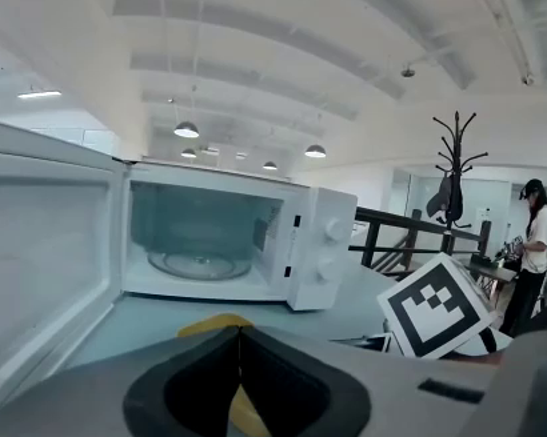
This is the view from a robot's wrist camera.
### Pixel (162, 84) closer than pixel (146, 316)?
nope

### What's the depth of pixel (367, 71) in this frame, in centimetres? A rough figure will do. Don't use digits.
three hundred thirty-four centimetres

### How far is pixel (215, 48) from me, looking through this camera, in centimetres? A rough figure will do. Don't use digits.
three hundred two centimetres

### How far does the camera sit from pixel (330, 68), in centimetres? A rough figure will do. Don't use digits.
three hundred forty-seven centimetres

